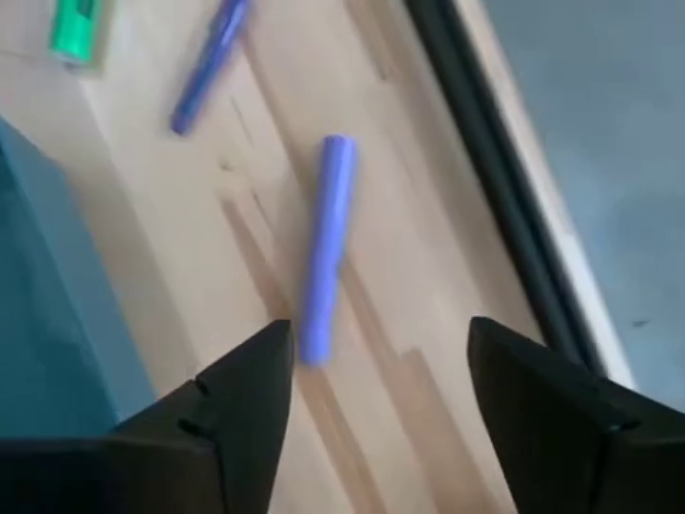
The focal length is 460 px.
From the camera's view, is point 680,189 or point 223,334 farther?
point 680,189

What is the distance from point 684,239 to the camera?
3.668 feet

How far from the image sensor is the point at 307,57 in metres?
0.256

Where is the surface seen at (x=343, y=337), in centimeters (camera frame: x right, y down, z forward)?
(0.1, 4.5, 25.7)

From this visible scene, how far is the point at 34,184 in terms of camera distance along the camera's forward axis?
18.2 centimetres

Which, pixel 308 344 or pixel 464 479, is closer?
pixel 308 344

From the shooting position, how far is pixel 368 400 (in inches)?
10.19

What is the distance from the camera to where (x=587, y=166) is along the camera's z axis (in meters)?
1.106

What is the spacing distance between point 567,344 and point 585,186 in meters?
0.984

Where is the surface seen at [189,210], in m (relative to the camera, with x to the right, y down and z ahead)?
(-0.082, -0.025, 0.248)

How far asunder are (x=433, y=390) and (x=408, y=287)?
60 mm

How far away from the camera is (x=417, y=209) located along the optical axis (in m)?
0.262

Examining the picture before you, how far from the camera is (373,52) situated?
0.260 m

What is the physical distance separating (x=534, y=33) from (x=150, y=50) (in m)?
1.077

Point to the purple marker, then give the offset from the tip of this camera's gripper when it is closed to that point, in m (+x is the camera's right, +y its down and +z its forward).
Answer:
(323, 244), offset (-0.021, -0.025, 0.132)

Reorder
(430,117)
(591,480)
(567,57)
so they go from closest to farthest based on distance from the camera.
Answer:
(591,480) → (430,117) → (567,57)

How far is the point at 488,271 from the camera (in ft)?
0.875

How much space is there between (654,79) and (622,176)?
0.811 feet
